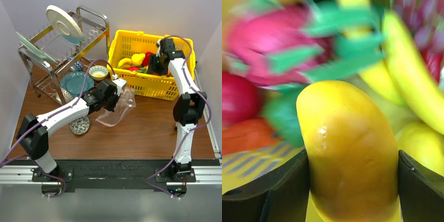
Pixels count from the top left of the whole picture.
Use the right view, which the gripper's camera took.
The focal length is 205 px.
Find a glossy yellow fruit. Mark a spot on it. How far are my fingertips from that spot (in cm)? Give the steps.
Where the fingertips would meet: at (354, 152), depth ≈ 14.9 cm
Glossy yellow fruit: at (349, 135), depth ≈ 11.1 cm
Forward = object depth - fingertip depth = 11.1 - 14.9 = -3.8 cm
Right of the fingertips ≈ -0.2 cm
Down from the fingertips ≈ -1.4 cm
Distance = √(forward² + right² + down²) = √((-3.8)² + (-0.2)² + (-1.4)²) = 4.1 cm
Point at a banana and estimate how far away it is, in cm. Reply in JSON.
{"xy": [430, 106], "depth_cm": 19.4}
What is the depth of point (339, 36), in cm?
18.7
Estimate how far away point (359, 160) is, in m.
0.114
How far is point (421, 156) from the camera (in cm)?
21.0
